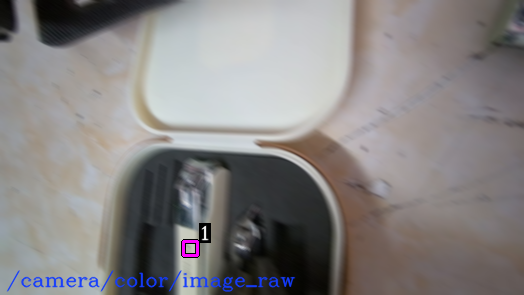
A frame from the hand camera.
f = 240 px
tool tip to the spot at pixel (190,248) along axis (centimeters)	0.9
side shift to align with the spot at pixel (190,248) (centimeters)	2.2 to the left
